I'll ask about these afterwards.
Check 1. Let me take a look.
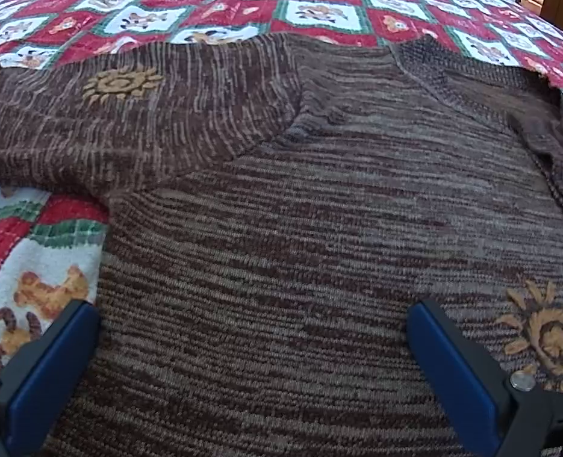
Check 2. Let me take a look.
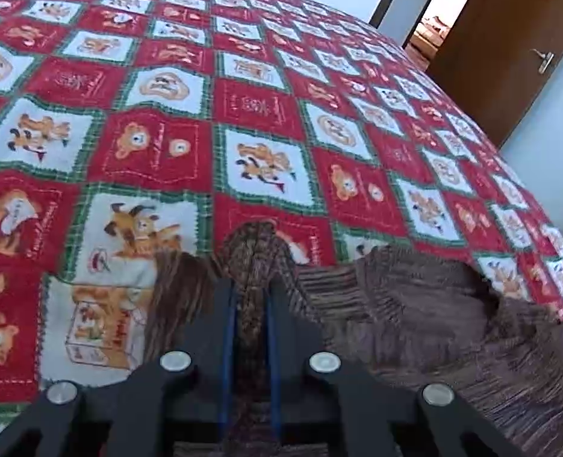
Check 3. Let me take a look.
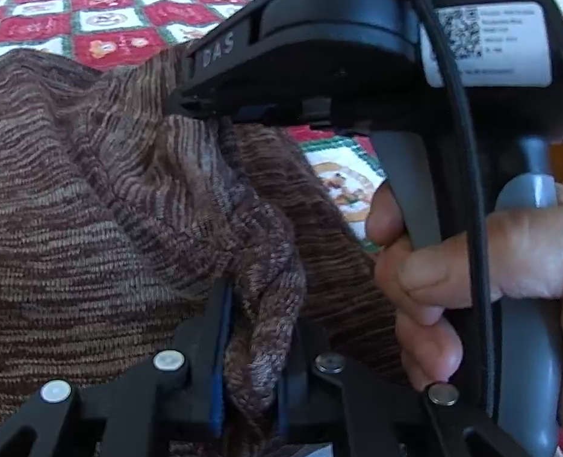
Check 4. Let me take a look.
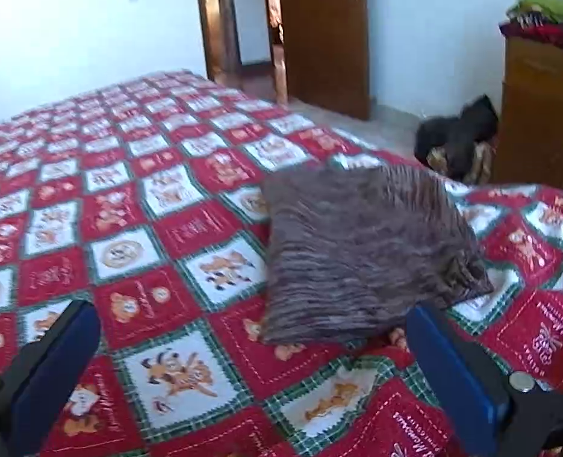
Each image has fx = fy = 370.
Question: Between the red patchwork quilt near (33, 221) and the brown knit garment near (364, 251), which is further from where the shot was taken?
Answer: the red patchwork quilt

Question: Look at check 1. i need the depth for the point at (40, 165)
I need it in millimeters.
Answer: approximately 148 mm

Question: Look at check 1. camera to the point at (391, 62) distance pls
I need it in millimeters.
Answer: approximately 244 mm

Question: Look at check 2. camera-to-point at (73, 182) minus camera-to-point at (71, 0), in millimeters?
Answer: approximately -195 mm

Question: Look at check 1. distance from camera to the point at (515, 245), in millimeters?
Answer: approximately 140 mm

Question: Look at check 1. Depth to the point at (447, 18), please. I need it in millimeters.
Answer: approximately 402 mm

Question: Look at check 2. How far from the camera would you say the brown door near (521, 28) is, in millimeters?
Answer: approximately 1760 mm

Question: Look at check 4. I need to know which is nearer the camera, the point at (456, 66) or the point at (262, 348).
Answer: the point at (262, 348)

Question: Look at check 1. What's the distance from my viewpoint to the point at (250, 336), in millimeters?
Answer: approximately 107 mm

